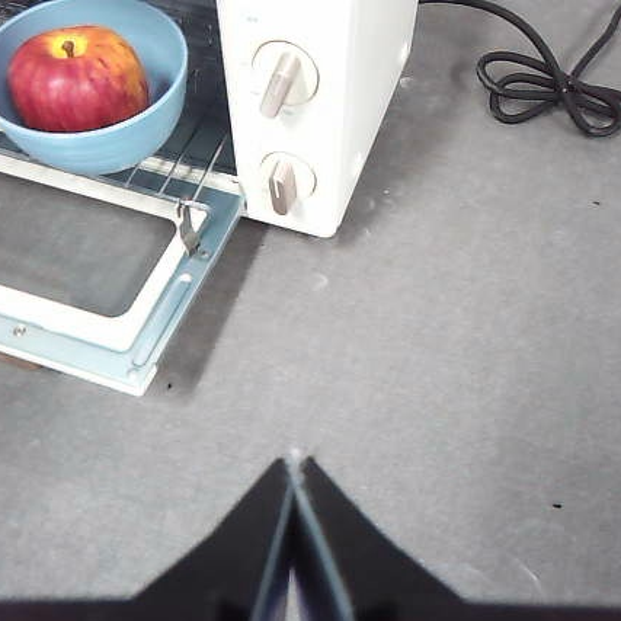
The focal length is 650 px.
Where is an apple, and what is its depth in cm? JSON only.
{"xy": [79, 80], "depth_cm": 35.2}
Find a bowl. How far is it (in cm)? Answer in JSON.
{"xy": [112, 143], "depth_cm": 35.4}
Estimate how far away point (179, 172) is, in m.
0.463
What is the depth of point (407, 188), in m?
0.518
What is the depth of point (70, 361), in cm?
39.6
